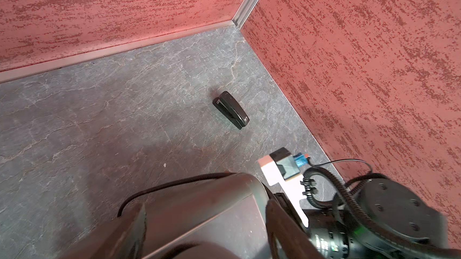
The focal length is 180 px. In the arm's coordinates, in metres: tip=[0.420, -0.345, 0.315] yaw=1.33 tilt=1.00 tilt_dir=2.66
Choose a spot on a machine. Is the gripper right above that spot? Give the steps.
Machine: at (383, 226)
Where the gripper would land: (150, 210)
Offset right in the image ≈ 0.209 m
Offset up in the image ≈ -0.014 m
Image right, in the arm's axes = (cos(yaw), sin(yaw)) = (cos(1.33), sin(1.33)) = (0.238, 0.971)
Image up, in the arm's axes = (-sin(yaw), cos(yaw)) = (-0.971, 0.238)
Move = offset right · image right + offset up · image up = 0.209 · (0.238, 0.971) + (-0.014) · (-0.971, 0.238) = (0.063, 0.200) m
Target = tip + move = (0.420, -0.345) + (0.063, 0.200) = (0.483, -0.145) m
Distance to move = √(0.063² + 0.200²) = 0.210 m
Lined up (within 0.02 m)? 0.210 ≥ 0.02, so no
